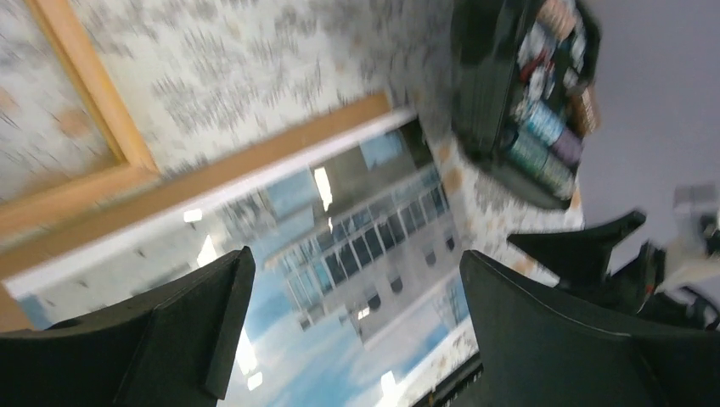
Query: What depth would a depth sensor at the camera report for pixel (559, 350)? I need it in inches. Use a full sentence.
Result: The camera is separated from pixel (559, 350) by 3.0 in.
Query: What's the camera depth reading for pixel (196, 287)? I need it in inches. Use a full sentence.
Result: In camera coordinates, pixel (196, 287) has a depth of 3.9 in.
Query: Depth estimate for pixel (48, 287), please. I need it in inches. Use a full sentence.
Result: Pixel (48, 287) appears at a camera distance of 9.6 in.
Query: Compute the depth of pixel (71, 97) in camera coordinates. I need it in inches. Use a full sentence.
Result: From where the picture was taken, pixel (71, 97) is about 10.0 in away.
